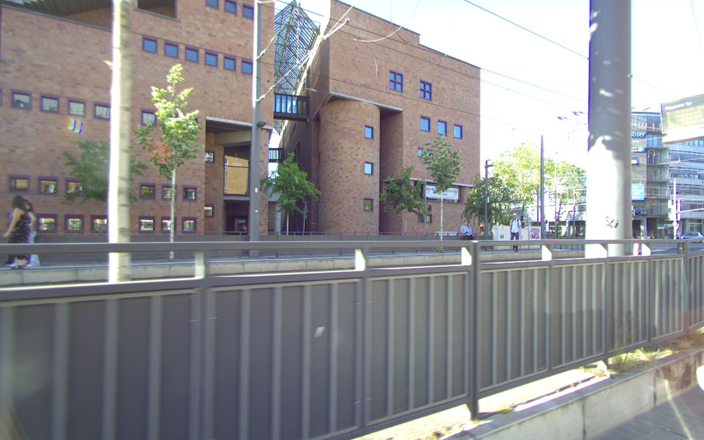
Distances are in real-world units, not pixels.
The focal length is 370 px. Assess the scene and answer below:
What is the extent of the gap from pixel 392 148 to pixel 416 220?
299 inches

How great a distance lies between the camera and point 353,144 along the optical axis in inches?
1354

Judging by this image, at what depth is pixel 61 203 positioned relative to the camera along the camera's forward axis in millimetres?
21043

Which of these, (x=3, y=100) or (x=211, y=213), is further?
(x=211, y=213)

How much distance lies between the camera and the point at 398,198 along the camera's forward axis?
30.5m

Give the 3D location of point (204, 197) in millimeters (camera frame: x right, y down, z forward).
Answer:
(-11184, -1623, 28114)

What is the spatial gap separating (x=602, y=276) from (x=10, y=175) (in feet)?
87.8

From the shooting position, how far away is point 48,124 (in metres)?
20.8

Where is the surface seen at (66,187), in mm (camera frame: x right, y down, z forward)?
(-16267, -1788, 21276)

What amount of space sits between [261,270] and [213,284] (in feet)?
11.4

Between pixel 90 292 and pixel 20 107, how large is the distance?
65.3ft

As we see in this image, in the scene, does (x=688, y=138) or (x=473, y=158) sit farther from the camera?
(x=473, y=158)

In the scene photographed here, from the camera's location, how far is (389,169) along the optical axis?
127ft

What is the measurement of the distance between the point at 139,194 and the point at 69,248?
13.0 metres

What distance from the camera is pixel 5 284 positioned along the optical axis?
8400 millimetres

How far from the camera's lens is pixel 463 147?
42605 mm

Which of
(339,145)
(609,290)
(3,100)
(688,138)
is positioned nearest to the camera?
(609,290)

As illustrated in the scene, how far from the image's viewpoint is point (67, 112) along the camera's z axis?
21261 mm

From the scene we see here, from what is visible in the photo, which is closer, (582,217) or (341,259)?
(582,217)

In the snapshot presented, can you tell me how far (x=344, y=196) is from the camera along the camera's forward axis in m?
34.3

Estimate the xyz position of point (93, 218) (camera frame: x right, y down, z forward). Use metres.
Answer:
(-15.22, -0.10, 22.00)

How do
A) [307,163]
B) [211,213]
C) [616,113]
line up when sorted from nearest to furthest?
[616,113] < [211,213] < [307,163]

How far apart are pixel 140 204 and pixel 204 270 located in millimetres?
15449
